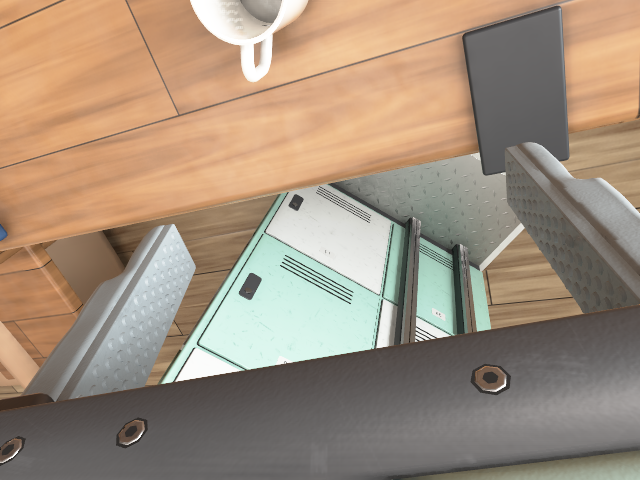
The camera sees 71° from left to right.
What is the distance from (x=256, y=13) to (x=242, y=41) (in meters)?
0.087

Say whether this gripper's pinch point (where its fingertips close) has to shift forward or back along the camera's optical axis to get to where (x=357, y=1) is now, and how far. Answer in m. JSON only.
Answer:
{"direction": "forward", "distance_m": 0.252}

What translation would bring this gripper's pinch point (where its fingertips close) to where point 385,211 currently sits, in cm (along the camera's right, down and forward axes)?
(16.4, -6.5, 101.3)

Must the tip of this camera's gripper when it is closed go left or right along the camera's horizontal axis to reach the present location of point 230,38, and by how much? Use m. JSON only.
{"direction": "left", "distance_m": 0.077}

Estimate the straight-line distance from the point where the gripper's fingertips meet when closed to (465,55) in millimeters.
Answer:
322

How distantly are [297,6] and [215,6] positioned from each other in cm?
6.9

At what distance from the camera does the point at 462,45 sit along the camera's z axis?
40.6cm

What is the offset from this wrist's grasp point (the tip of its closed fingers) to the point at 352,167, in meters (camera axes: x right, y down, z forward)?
(0.030, -0.070, 0.339)

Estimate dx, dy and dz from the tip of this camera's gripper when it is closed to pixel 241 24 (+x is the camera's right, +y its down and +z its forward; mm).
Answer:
(-74, -180, 242)

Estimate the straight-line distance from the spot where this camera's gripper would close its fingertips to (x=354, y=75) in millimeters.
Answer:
326

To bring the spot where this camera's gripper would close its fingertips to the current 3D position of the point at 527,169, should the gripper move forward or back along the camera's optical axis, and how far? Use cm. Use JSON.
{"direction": "back", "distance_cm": 2.9}

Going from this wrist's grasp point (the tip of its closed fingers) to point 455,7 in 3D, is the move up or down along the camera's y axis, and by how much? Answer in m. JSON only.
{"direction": "up", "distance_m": 0.193}

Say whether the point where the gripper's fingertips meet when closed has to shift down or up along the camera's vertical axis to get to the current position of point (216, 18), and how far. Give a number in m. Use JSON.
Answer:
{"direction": "up", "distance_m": 0.173}

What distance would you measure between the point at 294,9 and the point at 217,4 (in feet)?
0.221

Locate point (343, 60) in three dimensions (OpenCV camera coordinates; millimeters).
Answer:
(23, -174, 434)

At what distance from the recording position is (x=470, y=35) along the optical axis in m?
0.393

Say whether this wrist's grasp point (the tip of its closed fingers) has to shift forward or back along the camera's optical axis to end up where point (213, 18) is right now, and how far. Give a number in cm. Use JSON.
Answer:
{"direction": "forward", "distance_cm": 21.2}

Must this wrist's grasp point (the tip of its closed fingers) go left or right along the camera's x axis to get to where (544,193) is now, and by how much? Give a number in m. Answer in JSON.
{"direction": "right", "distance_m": 0.051}

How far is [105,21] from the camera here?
46.3 centimetres

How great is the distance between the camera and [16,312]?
1.179 m
